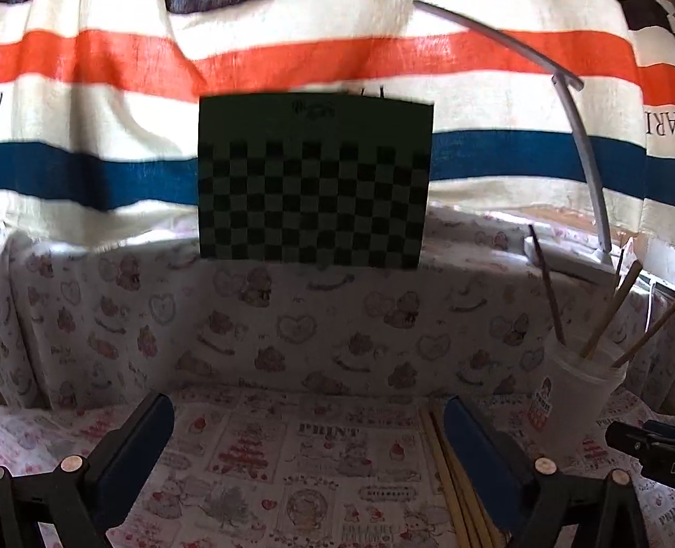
### Work out how far the point at (409,115) is from the camera's viewpoint.
~207 mm

### Depth-wise, the point at (439,42) or the point at (250,501): which comes first?
the point at (250,501)

### depth of the point at (59,150)
~218 mm

### 130 mm — is the point at (77,335) closer than that to the camera? Yes or no?
no

### Say the depth of the point at (201,309).
~269 mm

### How far is the point at (332,394) from where the picture was taken?
~303 mm

### Any idea how far the point at (201,309) is from the point at (332,394)?
~151 mm

